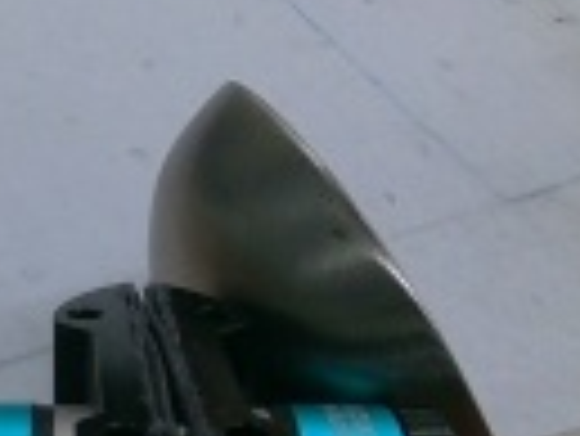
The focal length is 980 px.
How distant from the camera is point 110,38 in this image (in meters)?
0.226

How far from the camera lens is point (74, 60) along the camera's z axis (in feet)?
0.712

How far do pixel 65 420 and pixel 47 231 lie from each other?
0.309ft

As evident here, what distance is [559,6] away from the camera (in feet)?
0.897

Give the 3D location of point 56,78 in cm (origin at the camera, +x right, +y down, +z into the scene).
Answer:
(-5.1, -3.1, 21.1)

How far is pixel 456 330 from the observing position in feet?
0.593

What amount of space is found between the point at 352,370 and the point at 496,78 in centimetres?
15.4

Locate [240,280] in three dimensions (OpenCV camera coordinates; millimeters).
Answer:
(-6, 7, 118)

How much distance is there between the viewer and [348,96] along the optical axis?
8.93 inches

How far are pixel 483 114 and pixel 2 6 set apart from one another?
0.111 m

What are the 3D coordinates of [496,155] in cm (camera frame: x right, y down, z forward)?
(4.1, -1.2, 22.2)

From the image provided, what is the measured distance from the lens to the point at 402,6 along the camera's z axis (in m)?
0.259

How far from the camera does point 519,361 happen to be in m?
0.179

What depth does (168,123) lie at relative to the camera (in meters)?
0.207

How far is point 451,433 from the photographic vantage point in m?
0.095

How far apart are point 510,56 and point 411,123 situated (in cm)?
4.1

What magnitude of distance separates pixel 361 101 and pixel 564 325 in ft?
0.222

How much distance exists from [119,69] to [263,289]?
0.386 feet
